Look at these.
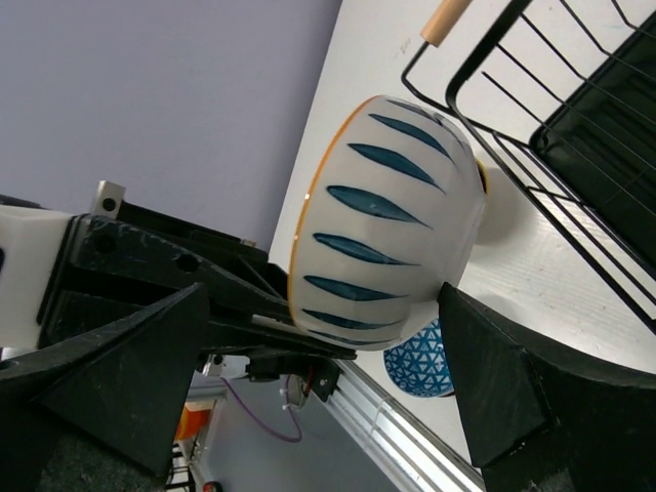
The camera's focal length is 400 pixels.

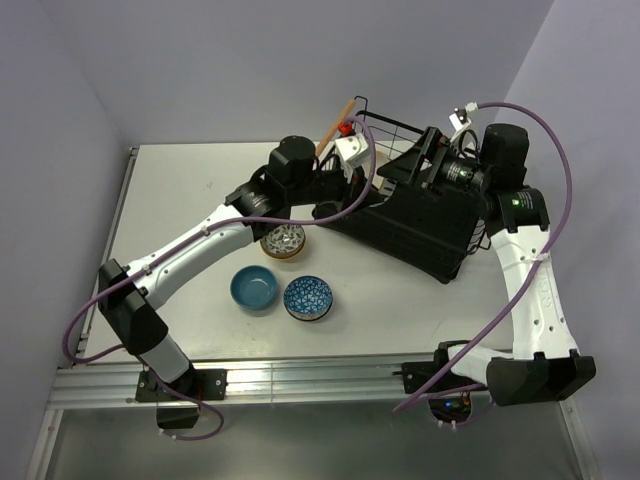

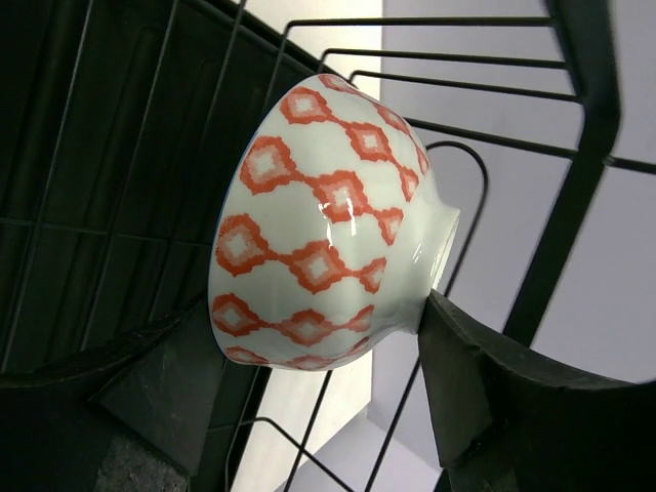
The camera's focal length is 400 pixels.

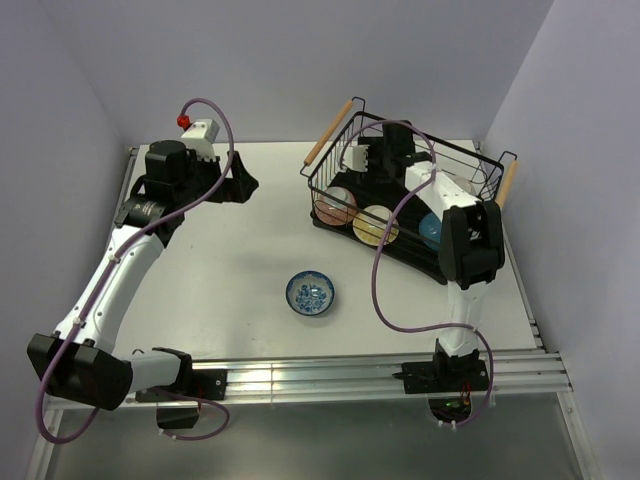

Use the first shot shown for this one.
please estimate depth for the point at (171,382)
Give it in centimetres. That's 11.8 centimetres.
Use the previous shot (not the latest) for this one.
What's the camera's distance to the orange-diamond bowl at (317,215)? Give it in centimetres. Roughly 10.6 centimetres.
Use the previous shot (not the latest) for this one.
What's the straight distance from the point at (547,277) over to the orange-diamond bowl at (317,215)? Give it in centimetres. My estimate is 13.3 centimetres.
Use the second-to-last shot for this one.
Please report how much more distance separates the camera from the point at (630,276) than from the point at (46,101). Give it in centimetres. My estimate is 11.2 centimetres.
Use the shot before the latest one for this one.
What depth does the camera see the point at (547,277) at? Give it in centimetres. 18.7 centimetres.
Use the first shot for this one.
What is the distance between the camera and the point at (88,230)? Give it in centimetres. 15.7 centimetres or so.
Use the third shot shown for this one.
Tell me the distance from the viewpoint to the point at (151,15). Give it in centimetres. That's 16.8 centimetres.
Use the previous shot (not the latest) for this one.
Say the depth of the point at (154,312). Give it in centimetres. Depth: 21.8 centimetres.
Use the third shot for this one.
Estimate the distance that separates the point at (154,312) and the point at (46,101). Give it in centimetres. Looks like 11.3 centimetres.
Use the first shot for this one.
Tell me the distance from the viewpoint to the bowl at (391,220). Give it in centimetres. The camera is 13.0 centimetres from the bowl at (391,220).
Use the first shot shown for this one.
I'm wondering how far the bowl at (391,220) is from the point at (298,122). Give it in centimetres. Approximately 85.7 centimetres.
